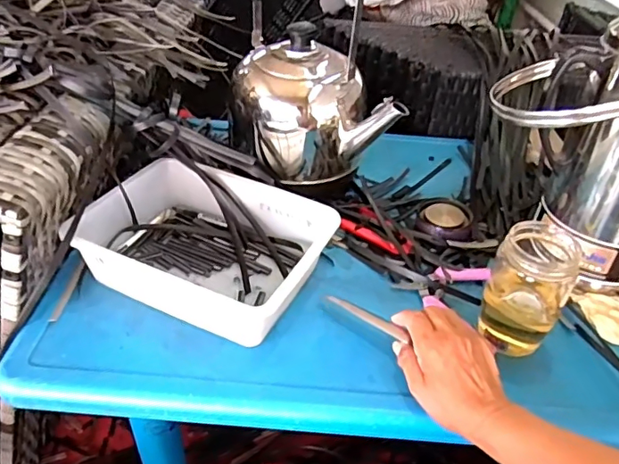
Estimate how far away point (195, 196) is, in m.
0.603
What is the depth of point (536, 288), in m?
0.521
